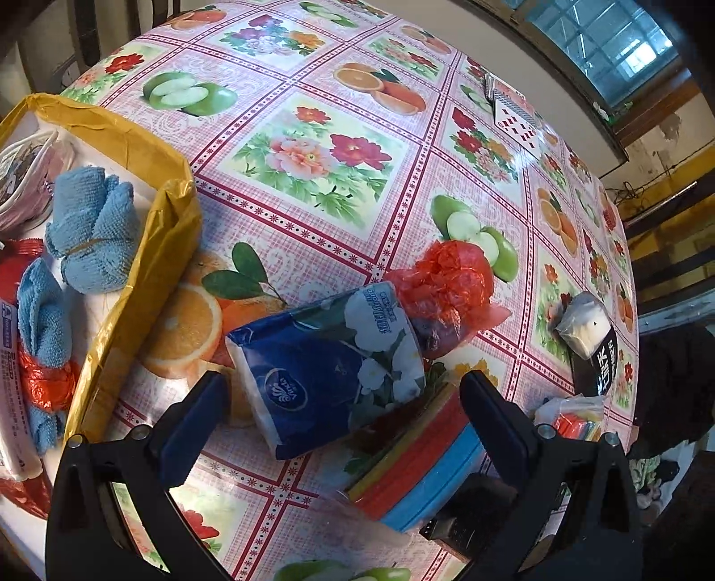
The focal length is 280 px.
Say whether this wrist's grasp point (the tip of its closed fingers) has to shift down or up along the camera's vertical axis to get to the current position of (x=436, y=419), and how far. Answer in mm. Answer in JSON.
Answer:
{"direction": "down", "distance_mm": 25}

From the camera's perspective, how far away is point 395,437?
12.6 cm

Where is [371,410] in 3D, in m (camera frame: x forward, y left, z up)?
(0.105, -0.011, -0.048)

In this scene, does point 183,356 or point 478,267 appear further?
point 478,267

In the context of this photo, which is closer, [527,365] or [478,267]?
[478,267]

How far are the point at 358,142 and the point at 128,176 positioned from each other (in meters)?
0.151

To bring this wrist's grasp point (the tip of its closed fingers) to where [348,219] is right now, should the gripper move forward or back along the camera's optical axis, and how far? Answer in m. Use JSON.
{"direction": "forward", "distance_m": 0.022}

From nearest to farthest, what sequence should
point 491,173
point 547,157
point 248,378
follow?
1. point 248,378
2. point 491,173
3. point 547,157

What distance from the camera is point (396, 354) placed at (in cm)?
11.1

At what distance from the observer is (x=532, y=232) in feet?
0.697

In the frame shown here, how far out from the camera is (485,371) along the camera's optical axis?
156mm

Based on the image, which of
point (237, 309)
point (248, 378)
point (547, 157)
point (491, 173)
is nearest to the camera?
point (248, 378)

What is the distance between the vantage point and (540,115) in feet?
1.126

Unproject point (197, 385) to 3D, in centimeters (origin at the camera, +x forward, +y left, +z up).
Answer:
(9.1, 5.6, -3.6)

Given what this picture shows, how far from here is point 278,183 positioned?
0.480 ft

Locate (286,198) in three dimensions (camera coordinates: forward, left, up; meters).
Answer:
(0.145, 0.032, 0.053)

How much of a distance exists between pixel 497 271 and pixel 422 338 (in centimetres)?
10.3

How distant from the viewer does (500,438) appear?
0.069m

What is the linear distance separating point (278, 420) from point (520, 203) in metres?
0.269

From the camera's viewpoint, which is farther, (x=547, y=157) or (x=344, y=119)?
(x=547, y=157)

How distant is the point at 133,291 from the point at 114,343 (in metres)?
0.020

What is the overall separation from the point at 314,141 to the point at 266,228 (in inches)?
2.93

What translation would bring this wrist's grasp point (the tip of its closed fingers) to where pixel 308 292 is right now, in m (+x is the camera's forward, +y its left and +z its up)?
(0.005, 0.017, 0.035)

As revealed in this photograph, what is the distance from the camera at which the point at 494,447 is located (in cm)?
7.1

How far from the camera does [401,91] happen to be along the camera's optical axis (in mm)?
211

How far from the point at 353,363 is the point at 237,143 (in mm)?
146

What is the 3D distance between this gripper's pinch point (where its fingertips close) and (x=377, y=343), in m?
0.029
